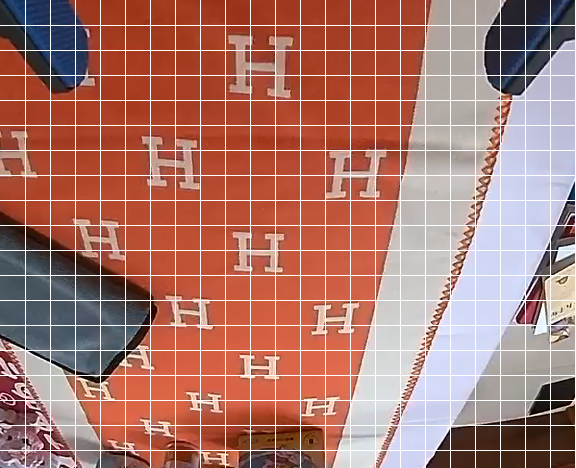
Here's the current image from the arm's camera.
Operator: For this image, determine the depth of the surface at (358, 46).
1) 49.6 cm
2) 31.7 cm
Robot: 2
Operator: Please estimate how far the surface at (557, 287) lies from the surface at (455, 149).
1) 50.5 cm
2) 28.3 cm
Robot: 1
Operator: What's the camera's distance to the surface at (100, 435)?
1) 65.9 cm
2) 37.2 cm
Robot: 1
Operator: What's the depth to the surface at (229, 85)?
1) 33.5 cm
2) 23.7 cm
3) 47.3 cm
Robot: 1
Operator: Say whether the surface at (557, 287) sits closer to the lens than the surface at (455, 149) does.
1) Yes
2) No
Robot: 2
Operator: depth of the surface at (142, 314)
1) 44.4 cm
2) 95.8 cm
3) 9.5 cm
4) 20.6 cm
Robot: 1
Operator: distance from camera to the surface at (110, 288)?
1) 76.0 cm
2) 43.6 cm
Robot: 2
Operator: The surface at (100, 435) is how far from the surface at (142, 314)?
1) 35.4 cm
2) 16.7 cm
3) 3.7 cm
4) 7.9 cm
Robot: 1
